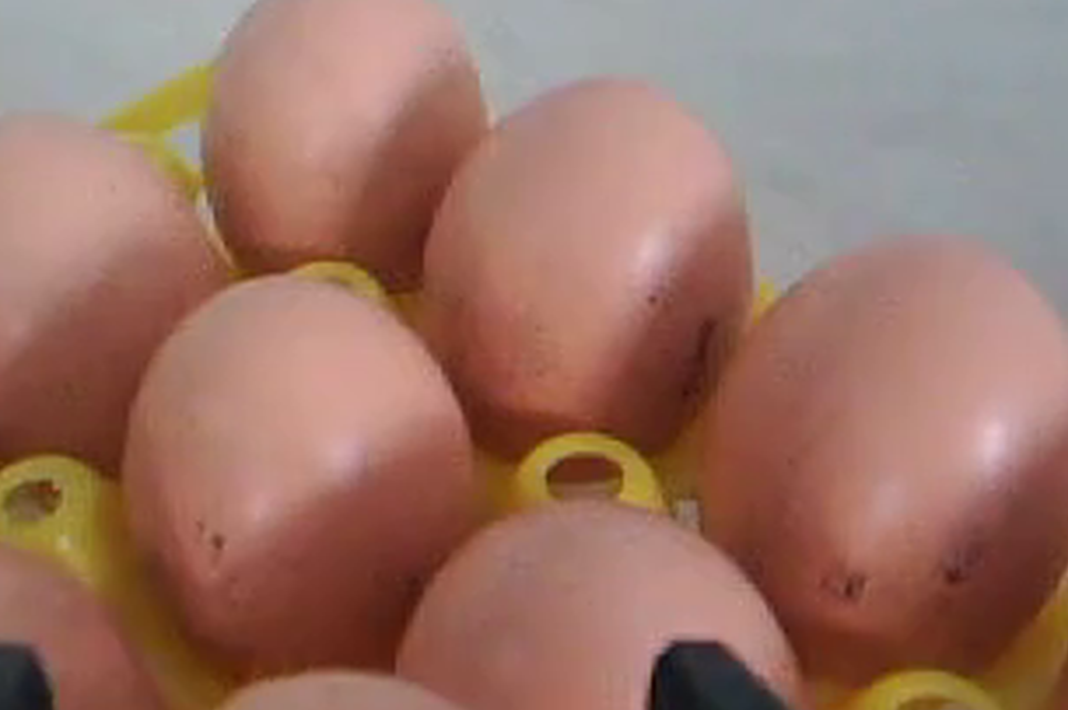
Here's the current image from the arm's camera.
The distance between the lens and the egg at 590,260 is 211 millimetres.
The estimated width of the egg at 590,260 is 42 millimetres.
